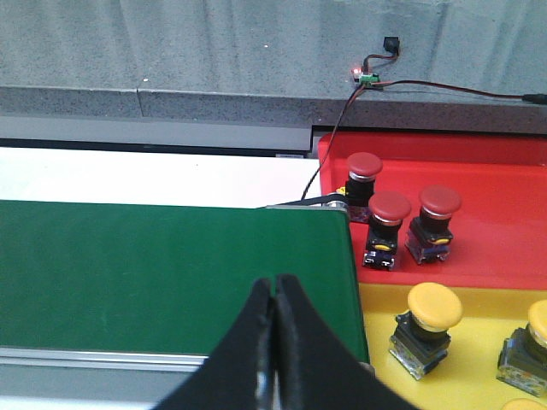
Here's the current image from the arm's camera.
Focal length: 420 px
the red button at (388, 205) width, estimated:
37 mm.
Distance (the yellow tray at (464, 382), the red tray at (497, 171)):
314 mm.
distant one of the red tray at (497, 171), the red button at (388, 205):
The red tray.
